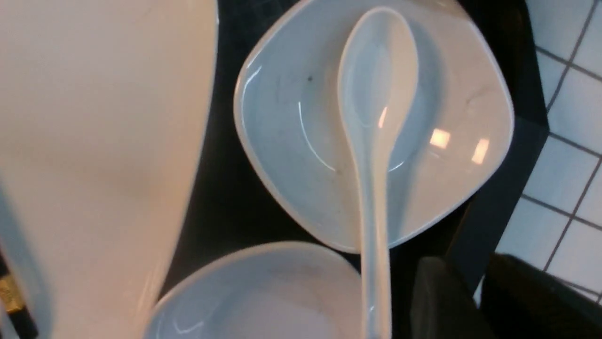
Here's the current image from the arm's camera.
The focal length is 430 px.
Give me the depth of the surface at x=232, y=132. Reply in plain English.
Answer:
From the lens, the surface at x=232, y=132 is about 218 millimetres away.
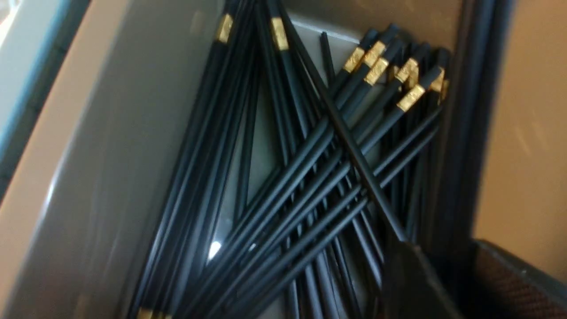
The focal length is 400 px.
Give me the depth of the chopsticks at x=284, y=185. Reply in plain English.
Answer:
From the lens, the chopsticks at x=284, y=185 is about 227 millimetres away.
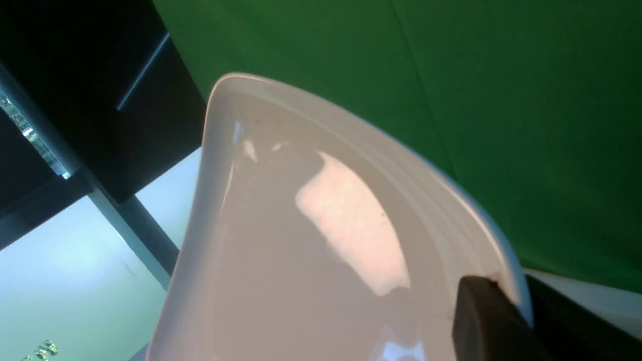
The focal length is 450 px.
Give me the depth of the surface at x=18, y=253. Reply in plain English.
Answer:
From the lens, the surface at x=18, y=253 is about 1564 millimetres away.
